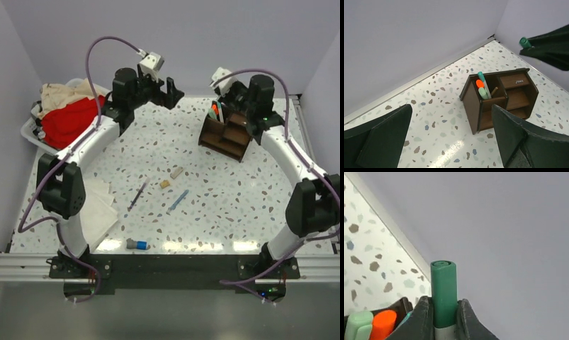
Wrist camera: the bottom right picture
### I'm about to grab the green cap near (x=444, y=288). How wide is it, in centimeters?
1.1 centimeters

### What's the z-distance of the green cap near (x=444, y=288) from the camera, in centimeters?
13.1 centimeters

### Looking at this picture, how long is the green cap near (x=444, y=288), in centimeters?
3.1 centimeters

